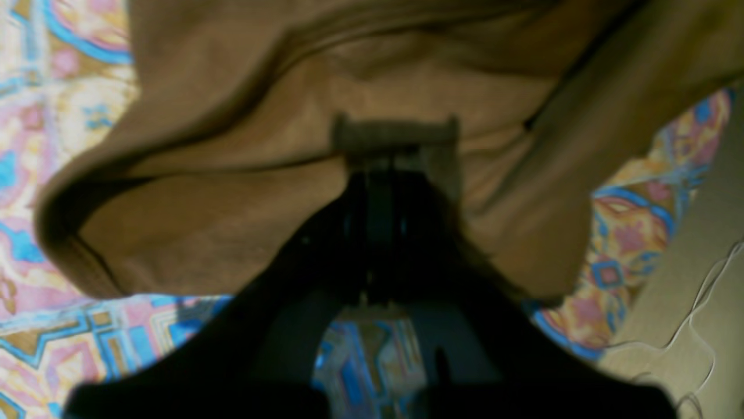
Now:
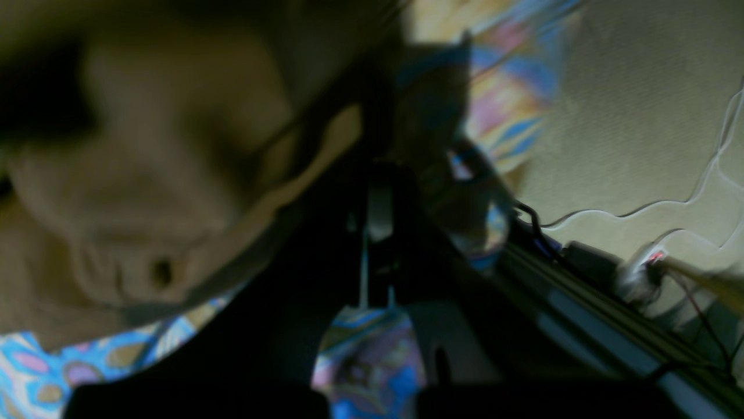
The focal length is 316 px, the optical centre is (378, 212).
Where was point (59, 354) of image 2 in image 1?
hidden
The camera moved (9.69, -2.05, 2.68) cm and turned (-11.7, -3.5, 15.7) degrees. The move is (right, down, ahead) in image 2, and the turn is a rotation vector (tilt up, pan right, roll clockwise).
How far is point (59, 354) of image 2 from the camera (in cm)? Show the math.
Same point in image 1: hidden, so can't triangulate
Estimated depth ≈ 12.9 cm
